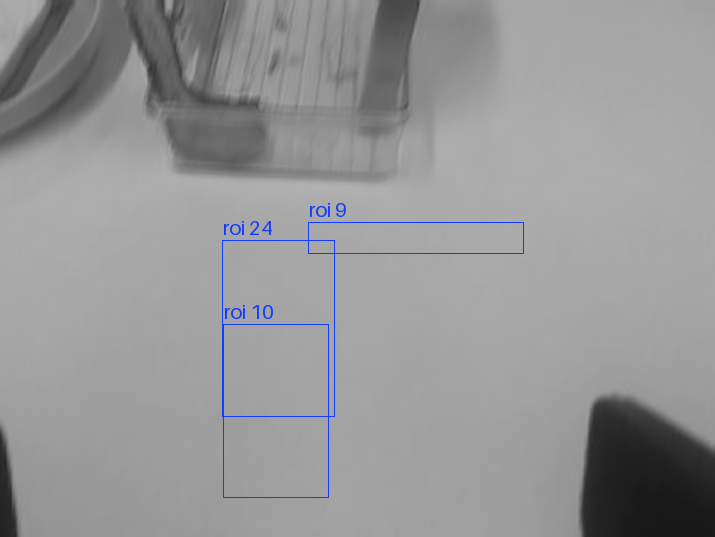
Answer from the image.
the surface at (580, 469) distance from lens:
16.1 inches
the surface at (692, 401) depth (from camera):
17.1 inches
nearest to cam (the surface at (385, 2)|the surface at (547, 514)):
the surface at (547, 514)
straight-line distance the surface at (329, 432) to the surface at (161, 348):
3.2 inches
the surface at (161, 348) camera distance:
17.6 inches
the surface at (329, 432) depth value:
16.5 inches
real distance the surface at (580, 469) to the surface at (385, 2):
8.4 inches
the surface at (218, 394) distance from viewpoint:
16.9 inches
